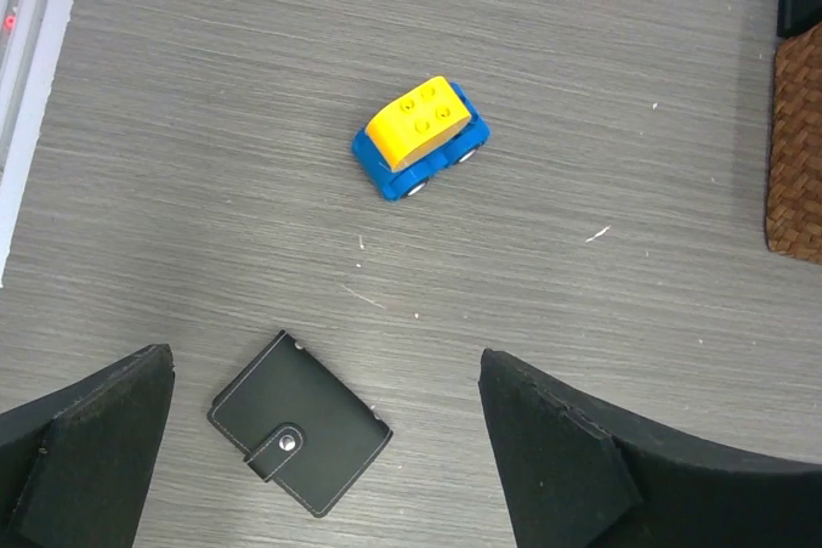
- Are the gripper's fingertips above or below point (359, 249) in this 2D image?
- Below
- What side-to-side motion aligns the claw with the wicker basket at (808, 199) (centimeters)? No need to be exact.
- 36 cm right
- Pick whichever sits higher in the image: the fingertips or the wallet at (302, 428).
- The fingertips
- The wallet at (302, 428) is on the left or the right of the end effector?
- Left
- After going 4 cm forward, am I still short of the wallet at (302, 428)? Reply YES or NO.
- YES
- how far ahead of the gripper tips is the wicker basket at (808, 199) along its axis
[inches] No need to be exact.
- 9 in
